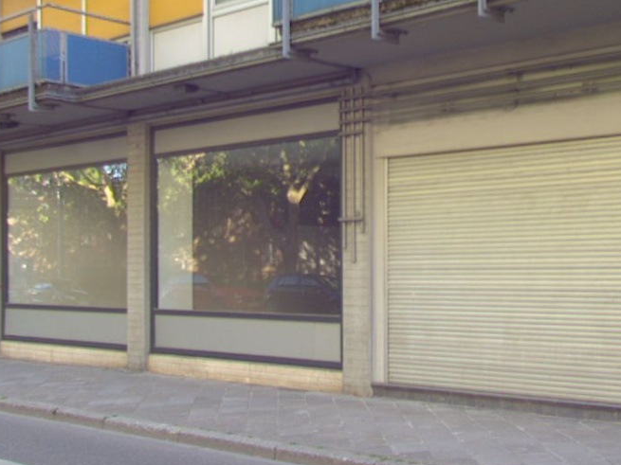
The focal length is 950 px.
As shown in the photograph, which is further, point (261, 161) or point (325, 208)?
point (325, 208)

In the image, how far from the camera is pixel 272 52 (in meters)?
10.2

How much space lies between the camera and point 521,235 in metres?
9.24

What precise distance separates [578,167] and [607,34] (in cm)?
120

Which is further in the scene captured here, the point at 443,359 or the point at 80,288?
the point at 80,288

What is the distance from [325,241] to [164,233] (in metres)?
8.90

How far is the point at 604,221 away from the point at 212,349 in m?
5.59

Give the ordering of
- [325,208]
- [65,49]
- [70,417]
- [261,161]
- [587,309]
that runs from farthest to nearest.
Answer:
[325,208], [261,161], [65,49], [70,417], [587,309]

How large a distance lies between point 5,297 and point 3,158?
7.39 ft

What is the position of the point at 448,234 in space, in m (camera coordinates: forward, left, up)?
(9.83, -1.44, -0.02)

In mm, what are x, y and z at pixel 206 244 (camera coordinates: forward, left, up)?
(19241, 2105, -256)

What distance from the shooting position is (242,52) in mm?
12053

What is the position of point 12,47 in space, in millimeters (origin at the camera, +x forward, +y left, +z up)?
(12851, 3997, 2419)

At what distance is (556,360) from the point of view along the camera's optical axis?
29.4 ft

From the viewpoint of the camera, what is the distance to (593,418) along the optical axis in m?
8.62

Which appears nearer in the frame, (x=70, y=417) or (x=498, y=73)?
(x=498, y=73)

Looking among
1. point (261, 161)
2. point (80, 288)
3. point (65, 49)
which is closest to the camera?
point (65, 49)

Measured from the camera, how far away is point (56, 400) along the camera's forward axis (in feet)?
36.3

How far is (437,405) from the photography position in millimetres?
9780

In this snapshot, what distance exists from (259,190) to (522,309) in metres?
11.7

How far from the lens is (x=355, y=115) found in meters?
10.6

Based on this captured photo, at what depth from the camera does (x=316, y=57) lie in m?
9.84

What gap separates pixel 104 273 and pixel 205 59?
6.23 m
